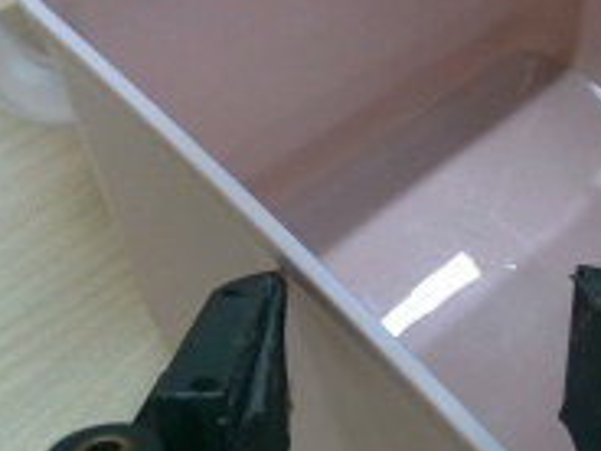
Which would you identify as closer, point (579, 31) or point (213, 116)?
point (213, 116)

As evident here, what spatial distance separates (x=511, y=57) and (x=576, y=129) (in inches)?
1.70

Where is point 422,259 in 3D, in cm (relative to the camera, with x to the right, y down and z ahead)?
(4.3, 1.2, 24.5)

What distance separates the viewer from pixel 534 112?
0.288 meters

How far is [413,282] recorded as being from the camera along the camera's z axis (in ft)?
0.786

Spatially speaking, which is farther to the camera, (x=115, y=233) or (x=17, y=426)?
(x=115, y=233)

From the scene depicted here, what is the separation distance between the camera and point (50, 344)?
229 mm

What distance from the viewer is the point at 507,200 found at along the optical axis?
261 mm

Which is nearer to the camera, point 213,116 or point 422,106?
point 213,116

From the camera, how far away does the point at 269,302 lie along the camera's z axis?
87 millimetres

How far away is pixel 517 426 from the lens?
8.27 inches

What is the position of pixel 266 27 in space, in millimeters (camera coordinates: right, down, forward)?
(-9, -53, 197)

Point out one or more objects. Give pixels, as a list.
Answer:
- pink box (171, 194)

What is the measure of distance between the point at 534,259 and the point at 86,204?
0.526ft

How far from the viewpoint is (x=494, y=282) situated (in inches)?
9.46

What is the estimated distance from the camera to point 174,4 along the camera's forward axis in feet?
0.563

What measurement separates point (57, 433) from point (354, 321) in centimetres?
15.6

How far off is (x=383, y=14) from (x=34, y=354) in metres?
0.153
